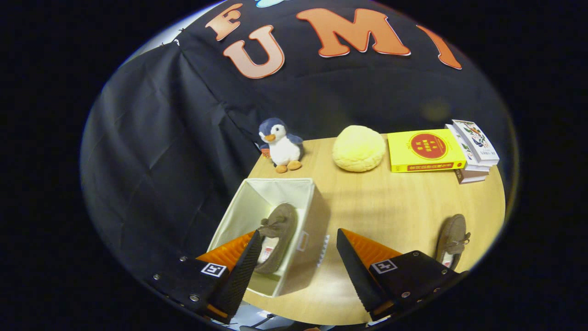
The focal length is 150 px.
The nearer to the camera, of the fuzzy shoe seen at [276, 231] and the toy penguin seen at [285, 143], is the fuzzy shoe.
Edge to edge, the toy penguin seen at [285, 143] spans 4.7 inches.
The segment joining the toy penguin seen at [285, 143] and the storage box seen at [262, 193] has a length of 9.4 inches.
